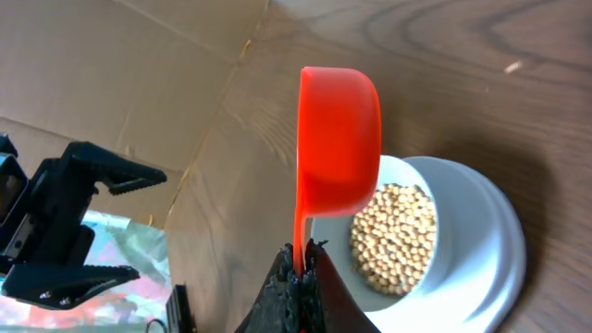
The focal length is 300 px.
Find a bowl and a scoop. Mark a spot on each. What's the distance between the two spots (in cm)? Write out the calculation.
Bowl: pixel (398, 172), depth ≈ 24.2 cm
Scoop: pixel (338, 149), depth ≈ 10.2 cm
Offset in the image plane ≈ 7.1 cm
Depth offset = 24.2 - 10.2 = 14.0 cm
Distance = √(offset in the image plane² + depth offset²) = √(7.1² + 14.0²) = 15.7 cm
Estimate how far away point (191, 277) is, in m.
0.67
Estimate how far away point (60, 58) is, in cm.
72.0
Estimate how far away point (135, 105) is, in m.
0.83
